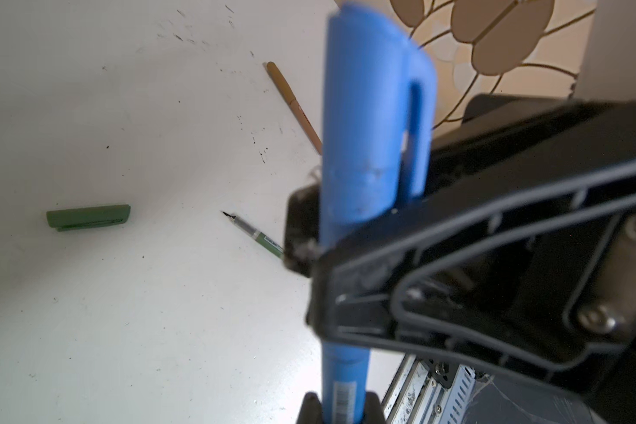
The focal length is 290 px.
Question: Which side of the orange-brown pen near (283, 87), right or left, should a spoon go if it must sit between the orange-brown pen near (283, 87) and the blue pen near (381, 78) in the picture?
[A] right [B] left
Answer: [A]

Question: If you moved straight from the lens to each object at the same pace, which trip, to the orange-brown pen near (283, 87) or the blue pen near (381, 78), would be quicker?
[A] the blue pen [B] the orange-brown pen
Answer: [A]

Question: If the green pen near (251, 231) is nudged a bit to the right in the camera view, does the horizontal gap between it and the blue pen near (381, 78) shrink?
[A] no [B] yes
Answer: [B]

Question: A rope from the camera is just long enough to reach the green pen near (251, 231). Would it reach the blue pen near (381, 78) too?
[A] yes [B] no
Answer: [A]

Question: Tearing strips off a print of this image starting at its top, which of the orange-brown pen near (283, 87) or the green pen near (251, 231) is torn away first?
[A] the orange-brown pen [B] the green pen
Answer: [A]

